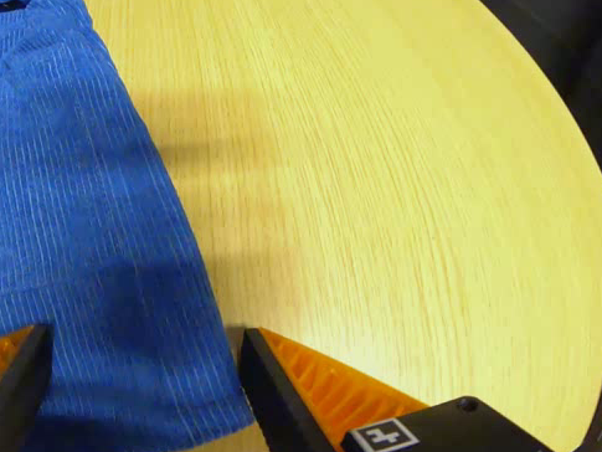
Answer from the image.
1. need distance the spot at pixel (55, 75) to the spot at pixel (243, 162)
Use centimeters. Just the number.
12.7
2. Work out how far the spot at pixel (55, 75) is from the camera's viewpoint. Use centimeters. Just the number.
18.3
3. How far is the spot at pixel (206, 230) from me, looking through this camera in centimeters? Just the number.
17.9
4. Which one's nearer, the spot at pixel (236, 441) or the spot at pixel (327, 293)?
spot at pixel (236, 441)
5. What's the z-distance of the spot at pixel (179, 391) from the camera in centimeters? Just the number.
14.3
6. What's the depth to the spot at pixel (243, 162) in centimeters? Just the number.
19.8
7. Tell me how far into the scene the spot at pixel (179, 316) sits, measured from the camera. Use centimeters. Just the number.
15.5
